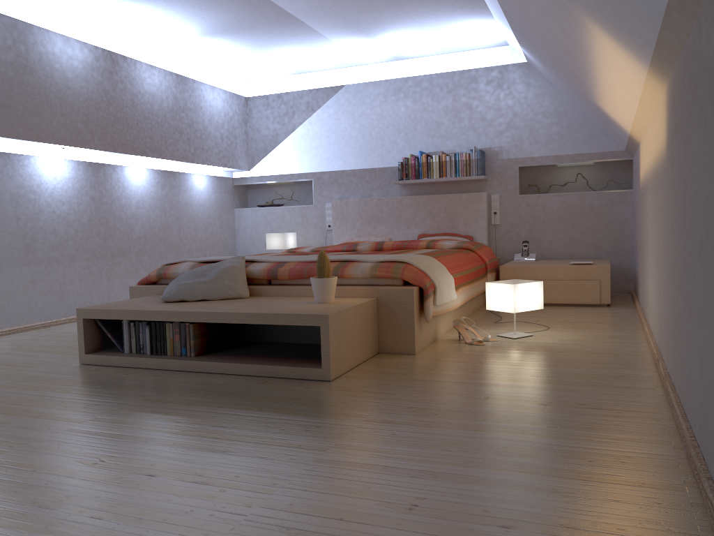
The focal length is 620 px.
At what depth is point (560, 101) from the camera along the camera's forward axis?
5.79 meters

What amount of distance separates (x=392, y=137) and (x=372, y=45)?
3.25 ft

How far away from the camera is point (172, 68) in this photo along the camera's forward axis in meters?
5.83

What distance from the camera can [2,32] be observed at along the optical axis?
13.7ft

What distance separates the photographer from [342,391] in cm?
263

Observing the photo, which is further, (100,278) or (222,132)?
(222,132)

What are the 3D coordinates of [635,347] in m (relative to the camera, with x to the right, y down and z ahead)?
(1.50, 0.43, 3.32)

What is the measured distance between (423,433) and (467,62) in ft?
15.9

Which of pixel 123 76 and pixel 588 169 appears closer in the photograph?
pixel 123 76

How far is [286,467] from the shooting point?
1.81 metres

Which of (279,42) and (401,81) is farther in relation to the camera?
(401,81)

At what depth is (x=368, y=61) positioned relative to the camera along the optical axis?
634 centimetres

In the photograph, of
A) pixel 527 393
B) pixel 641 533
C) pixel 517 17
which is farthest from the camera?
pixel 517 17

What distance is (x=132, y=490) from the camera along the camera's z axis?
5.52 ft

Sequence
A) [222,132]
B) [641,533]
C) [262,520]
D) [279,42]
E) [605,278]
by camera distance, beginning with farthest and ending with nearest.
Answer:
[222,132]
[279,42]
[605,278]
[262,520]
[641,533]

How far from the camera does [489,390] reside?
2.56 m

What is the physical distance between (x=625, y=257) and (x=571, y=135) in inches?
48.8

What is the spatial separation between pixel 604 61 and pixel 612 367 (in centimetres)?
154

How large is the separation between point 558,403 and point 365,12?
3.66 meters

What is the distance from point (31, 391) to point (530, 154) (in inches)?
186

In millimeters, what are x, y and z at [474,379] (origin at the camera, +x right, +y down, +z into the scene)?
(524, 496, 2755)

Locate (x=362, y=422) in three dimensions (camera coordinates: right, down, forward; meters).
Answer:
(0.02, 0.55, 2.20)

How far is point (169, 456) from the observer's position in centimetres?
193
